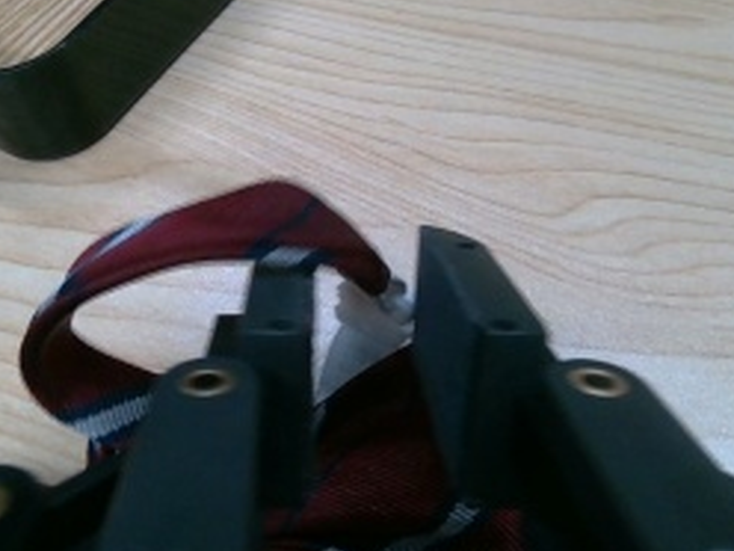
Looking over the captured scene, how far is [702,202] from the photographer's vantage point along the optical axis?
0.496 ft

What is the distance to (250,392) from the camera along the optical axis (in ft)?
0.223

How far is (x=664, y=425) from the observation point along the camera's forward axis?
66mm

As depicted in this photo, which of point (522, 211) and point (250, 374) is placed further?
point (522, 211)

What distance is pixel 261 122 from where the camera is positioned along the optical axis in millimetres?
165

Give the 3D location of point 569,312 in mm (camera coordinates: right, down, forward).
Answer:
(41, 8, 137)

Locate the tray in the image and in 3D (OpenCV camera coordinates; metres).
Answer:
(72, 69), at (-0.068, -0.047, 0.141)

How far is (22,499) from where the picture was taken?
0.187 feet

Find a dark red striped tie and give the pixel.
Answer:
(176,241)

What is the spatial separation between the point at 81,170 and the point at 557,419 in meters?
0.135

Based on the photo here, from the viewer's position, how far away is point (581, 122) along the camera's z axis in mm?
164

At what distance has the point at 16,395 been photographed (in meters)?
0.128

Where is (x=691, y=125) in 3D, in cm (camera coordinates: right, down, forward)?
(7.9, -3.7, 16.3)

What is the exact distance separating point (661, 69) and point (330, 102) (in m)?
0.087

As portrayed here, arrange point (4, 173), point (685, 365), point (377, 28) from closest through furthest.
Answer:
1. point (685, 365)
2. point (4, 173)
3. point (377, 28)

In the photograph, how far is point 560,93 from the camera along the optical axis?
169 millimetres

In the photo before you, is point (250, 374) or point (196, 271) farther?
point (196, 271)

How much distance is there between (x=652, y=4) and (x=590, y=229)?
83mm

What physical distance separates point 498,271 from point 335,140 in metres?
0.081
